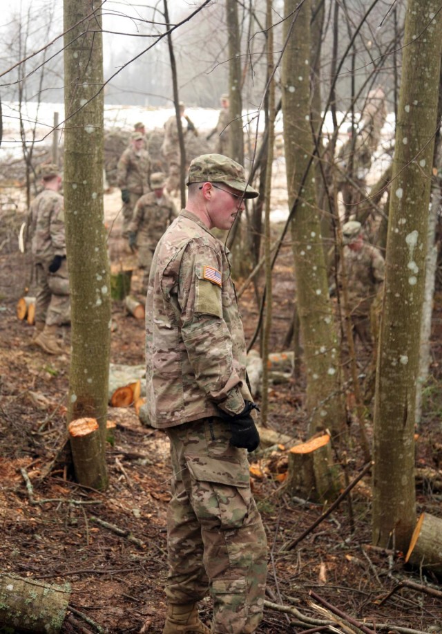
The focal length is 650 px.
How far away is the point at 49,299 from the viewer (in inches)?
399

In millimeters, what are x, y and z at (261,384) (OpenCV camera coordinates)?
(540, 895, 8719)

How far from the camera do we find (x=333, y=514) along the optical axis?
544 cm

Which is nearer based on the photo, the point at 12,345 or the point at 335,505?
the point at 335,505

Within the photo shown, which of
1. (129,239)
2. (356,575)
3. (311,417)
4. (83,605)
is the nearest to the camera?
(83,605)

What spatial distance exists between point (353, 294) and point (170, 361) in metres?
7.29

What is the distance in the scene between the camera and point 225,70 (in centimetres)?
2353

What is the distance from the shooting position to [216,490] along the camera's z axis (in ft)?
9.80

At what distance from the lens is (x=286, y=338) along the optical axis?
10961mm

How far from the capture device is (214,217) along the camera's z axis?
10.7 ft

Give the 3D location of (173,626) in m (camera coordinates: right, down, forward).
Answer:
(-0.23, 1.53, 3.22)

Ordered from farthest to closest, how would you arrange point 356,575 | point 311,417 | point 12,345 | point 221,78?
point 221,78
point 12,345
point 311,417
point 356,575

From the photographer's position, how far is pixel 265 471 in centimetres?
613

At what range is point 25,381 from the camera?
25.6 ft

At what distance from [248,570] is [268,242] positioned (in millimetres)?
4253

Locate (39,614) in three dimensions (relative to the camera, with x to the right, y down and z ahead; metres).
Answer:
(-0.85, 1.39, 3.05)

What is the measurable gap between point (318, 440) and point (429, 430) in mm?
1509

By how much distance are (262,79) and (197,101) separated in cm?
779

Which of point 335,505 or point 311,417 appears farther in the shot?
point 311,417

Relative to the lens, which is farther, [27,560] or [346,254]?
[346,254]

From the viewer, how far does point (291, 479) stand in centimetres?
566

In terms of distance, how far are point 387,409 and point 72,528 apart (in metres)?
2.27

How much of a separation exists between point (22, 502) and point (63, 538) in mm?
493
